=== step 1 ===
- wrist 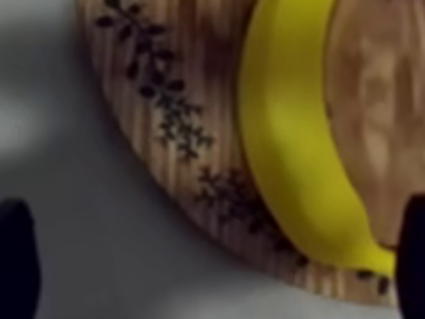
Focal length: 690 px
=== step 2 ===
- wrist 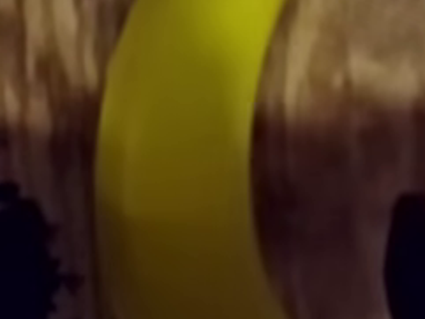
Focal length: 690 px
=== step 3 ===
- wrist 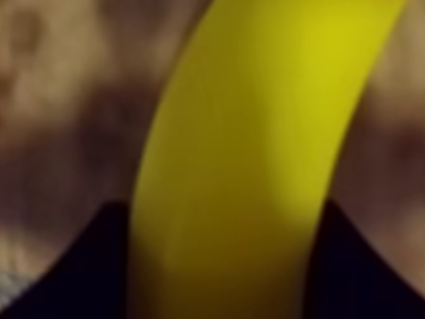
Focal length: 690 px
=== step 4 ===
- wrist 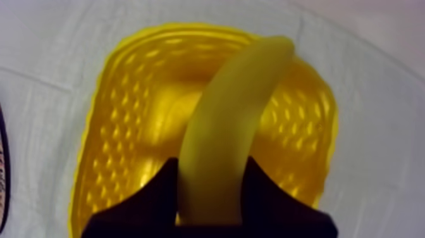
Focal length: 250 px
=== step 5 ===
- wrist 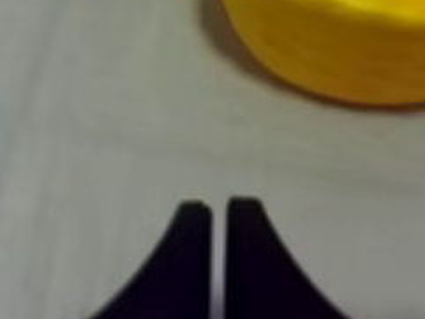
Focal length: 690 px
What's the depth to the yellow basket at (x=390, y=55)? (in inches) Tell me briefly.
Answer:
Looks like 10.5 inches.
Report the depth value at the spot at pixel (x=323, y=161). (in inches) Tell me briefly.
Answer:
Roughly 12.9 inches.
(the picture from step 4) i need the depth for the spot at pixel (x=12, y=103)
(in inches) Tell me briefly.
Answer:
Roughly 9.5 inches from the viewpoint.
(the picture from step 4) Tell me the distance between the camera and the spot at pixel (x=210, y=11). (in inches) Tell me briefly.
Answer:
It's 10.8 inches away.
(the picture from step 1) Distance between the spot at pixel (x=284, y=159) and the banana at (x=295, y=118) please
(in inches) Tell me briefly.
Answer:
Close to 0.6 inches.
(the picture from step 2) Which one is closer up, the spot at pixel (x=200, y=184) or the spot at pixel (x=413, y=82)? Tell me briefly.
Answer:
Going with the spot at pixel (x=200, y=184).
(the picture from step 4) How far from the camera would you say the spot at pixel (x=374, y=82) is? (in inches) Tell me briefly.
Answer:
It's 11.6 inches away.
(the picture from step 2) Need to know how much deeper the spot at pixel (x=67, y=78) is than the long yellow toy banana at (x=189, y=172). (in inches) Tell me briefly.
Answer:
By about 1.0 inches.
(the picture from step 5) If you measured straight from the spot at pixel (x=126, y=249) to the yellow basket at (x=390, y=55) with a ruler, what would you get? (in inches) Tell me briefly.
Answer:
Around 5.7 inches.
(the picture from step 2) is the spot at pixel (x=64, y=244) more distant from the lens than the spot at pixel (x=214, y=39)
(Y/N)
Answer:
Y.
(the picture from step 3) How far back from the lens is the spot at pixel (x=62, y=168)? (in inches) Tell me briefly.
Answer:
Somewhere near 7.8 inches.
